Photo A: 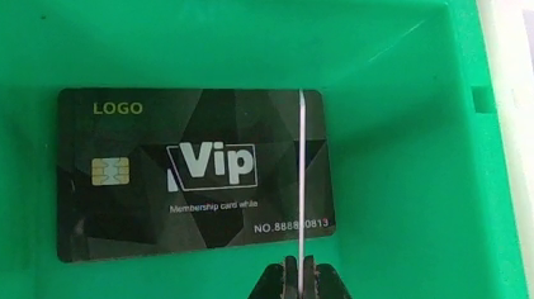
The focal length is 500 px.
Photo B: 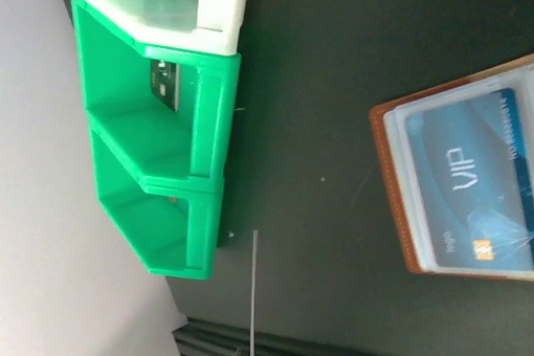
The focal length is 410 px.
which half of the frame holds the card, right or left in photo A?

left

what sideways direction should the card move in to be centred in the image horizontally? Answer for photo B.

left

